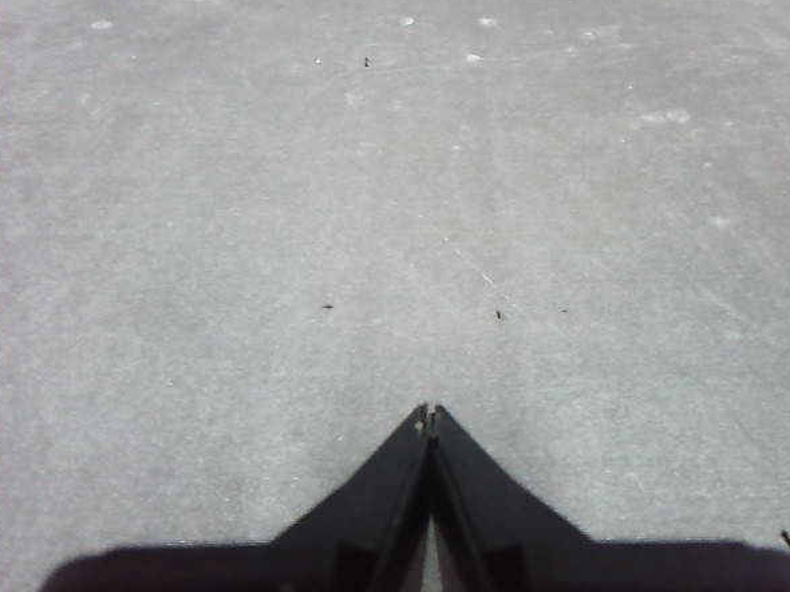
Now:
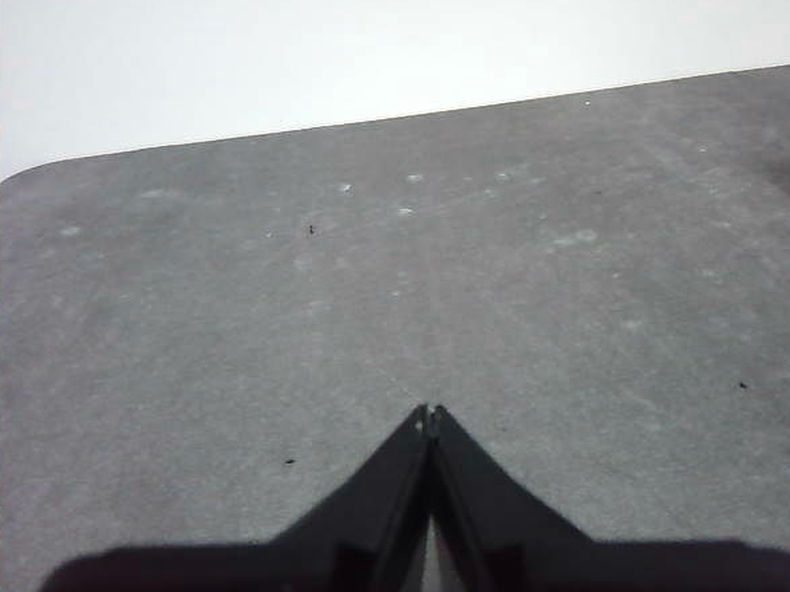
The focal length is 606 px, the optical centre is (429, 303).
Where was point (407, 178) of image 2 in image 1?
[479, 22]
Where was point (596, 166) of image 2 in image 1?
[697, 41]
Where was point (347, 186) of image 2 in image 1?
[410, 21]
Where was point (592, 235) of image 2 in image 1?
[685, 116]
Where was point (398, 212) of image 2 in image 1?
[465, 57]
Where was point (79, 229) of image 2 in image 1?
[111, 24]
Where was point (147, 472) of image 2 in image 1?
[174, 292]
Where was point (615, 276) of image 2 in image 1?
[706, 166]
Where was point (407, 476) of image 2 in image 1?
on the gripper
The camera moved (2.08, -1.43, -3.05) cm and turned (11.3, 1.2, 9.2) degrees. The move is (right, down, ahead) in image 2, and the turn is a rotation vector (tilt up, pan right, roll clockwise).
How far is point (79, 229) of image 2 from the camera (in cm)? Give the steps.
Same point in image 1: (111, 24)
Lens distortion: small
Corrected for the turn = (111, 24) rotated by (-11.3, -1.2, -9.2) degrees = (85, 207)
Parallax in y = 207 - 229 = -22 px
Pixels from centre = 207 - 303 = -96 px
Depth = (focal length × move down - pixels from centre × move ahead) / parallax = (606 × (-1.43) - (-96) × (-3.05)) / (-22) = (-866.58 - 292.8) / (-22) = -1159.38 / (-22) = 52.7 cm
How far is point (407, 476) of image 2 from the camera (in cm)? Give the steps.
Same point in image 1: it moves with the camera, so can't triangulate
Depth ≈ 9.8 cm
